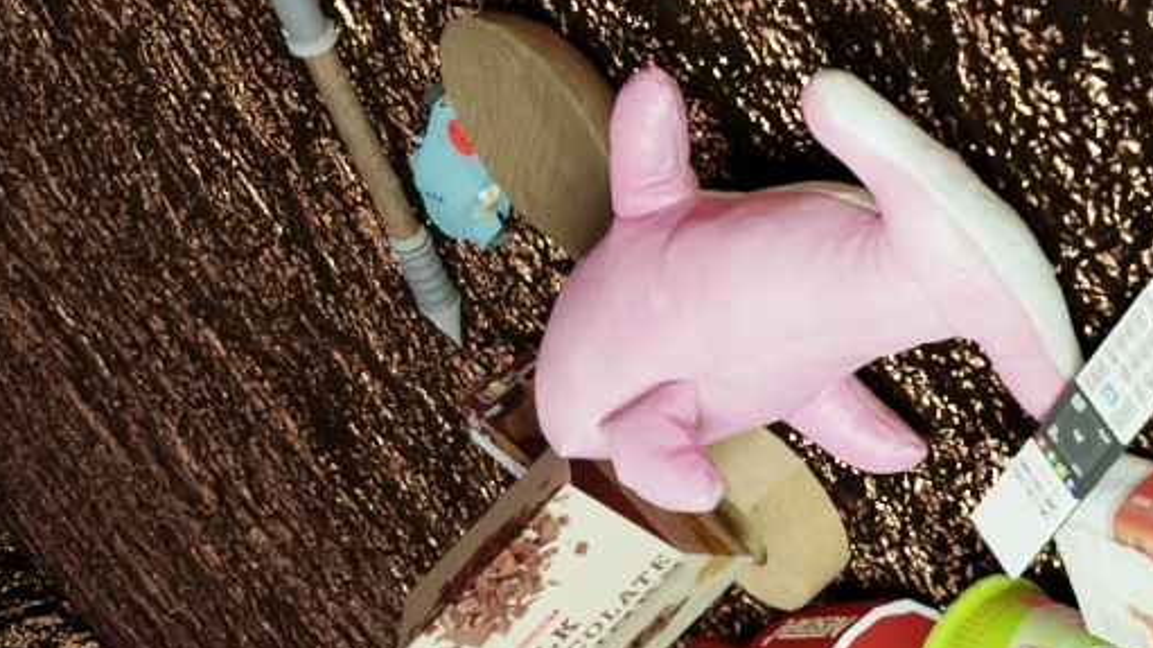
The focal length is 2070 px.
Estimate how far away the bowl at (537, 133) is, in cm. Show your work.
Opposite edges: (450, 21), (598, 242)
Physical size ≈ 11.0 cm
Apparent size = √((598 − 450)² + (242 − 21)²) = 266 px
Distance from the camera = focal length × physical size ÷ apparent size = 2070 × 11.0 ÷ 266 = 85.6 cm
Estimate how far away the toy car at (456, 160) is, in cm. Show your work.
Opposite edges: (427, 95), (507, 228)
Physical size ≈ 7.3 cm
Apparent size = √((507 − 427)² + (228 − 95)²) = 155 px
Distance from the camera = focal length × physical size ÷ apparent size = 2070 × 7.3 ÷ 155 = 97.5 cm
